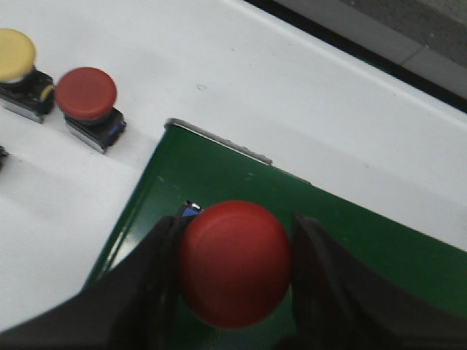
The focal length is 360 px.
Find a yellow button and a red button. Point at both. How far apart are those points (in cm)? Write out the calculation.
Yellow button: at (14, 55), depth ≈ 23.0 cm
Red button: at (233, 266), depth ≈ 11.0 cm
Difference across the image ≈ 17.1 cm
Depth difference = 23.0 - 11.0 = 12.0 cm
Distance = sqrt(difference across the image^2 + depth difference^2) = sqrt(17.1^2 + 12.0^2) = 20.9 cm
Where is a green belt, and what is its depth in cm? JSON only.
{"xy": [365, 249], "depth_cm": 25.1}
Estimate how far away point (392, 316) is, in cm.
6.6
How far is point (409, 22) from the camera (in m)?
0.328
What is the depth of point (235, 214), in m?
0.116
